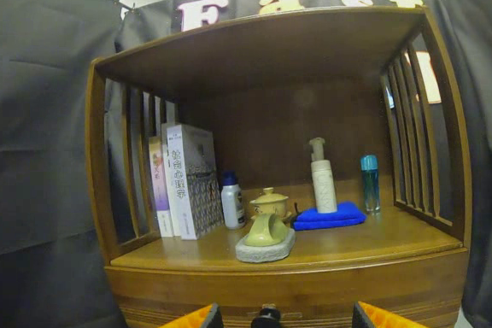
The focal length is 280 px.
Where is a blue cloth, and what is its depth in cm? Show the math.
Pixel: (312, 219)
Opposite edges: (296, 220), (360, 211)
Size in pixels = sqrt((360 - 296)^2 + (220 - 211)^2) = 65 px
True size: about 12.9 cm
Depth = focal length * true size / size in pixels = 280 * 12.9 / 65 = 55.6 cm
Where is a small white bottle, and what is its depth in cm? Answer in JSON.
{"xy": [231, 192], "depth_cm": 58.9}
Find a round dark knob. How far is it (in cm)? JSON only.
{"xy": [266, 326], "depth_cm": 32.5}
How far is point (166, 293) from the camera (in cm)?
36.7
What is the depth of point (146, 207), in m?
0.531
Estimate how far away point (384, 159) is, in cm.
67.5
